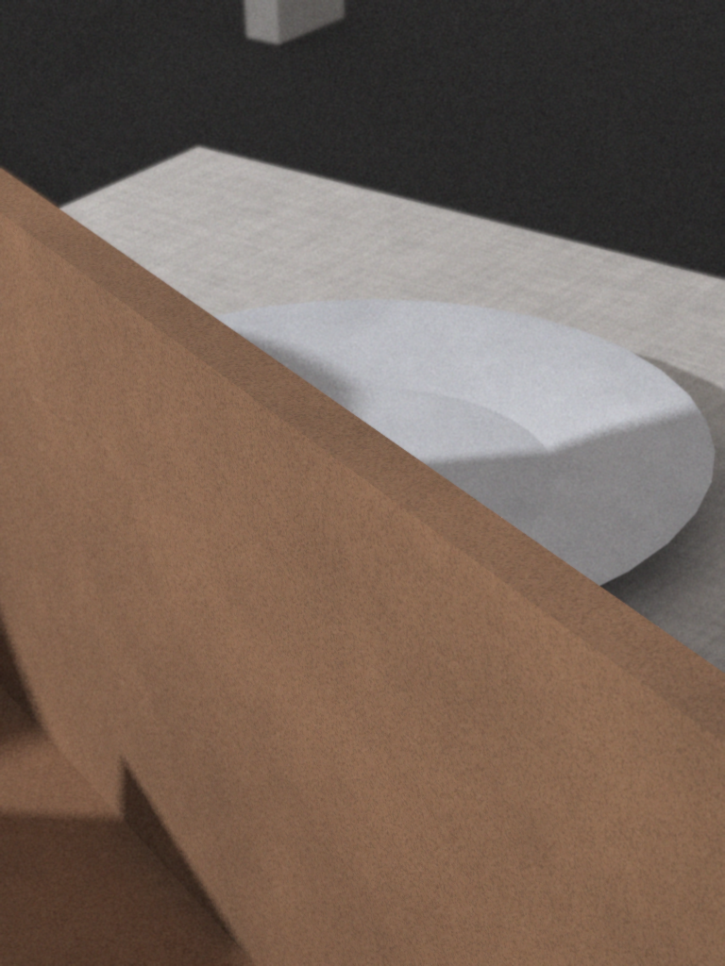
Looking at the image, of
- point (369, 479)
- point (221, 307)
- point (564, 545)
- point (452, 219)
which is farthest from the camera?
point (452, 219)

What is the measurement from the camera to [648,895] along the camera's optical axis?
428mm

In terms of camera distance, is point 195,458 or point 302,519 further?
point 195,458

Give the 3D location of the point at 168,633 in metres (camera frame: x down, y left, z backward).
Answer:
(0.037, 0.048, -0.595)

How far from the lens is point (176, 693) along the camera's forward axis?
23.69 inches

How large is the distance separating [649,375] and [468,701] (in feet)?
1.37

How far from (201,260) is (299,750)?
19.72 inches

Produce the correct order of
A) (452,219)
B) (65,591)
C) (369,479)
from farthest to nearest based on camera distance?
(452,219)
(65,591)
(369,479)

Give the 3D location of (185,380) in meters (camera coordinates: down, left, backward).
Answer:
(-0.023, 0.040, -0.542)

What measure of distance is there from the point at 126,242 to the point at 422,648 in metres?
0.59

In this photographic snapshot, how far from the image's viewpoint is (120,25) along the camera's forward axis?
3.74 m

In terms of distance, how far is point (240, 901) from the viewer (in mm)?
604

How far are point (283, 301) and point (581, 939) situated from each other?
552 mm

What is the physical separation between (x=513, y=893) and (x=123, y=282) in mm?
182

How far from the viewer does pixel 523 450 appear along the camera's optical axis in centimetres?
84.5

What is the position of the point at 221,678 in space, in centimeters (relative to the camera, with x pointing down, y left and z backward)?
(4.6, 3.3, -57.3)

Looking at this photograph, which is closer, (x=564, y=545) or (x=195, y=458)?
(x=195, y=458)

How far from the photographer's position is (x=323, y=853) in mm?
549

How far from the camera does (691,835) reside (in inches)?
16.14

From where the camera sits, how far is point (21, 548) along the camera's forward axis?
0.67 m

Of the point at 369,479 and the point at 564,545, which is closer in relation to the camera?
the point at 369,479

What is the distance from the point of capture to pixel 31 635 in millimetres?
688
